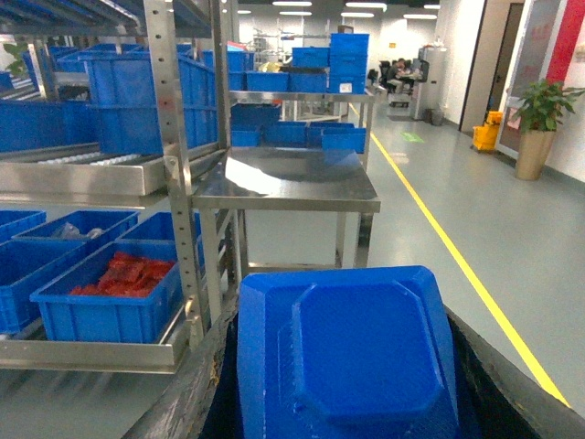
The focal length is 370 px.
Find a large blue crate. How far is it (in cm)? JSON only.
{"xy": [345, 352], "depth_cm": 6.7}
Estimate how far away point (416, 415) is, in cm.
6.4
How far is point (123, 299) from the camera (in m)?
1.063
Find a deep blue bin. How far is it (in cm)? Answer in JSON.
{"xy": [31, 219], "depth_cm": 187.5}
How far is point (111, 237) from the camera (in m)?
1.696
